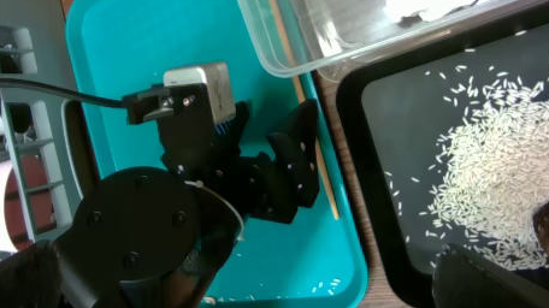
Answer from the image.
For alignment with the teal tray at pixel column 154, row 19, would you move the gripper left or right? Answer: Left
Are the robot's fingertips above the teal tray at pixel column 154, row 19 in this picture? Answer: No
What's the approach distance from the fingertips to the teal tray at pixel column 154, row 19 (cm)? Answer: 37.9 cm
